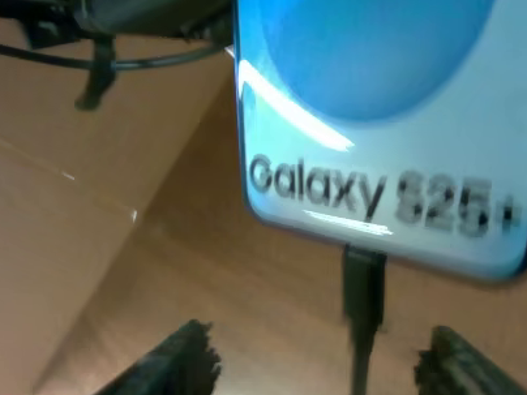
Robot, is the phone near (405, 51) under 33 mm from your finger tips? No.
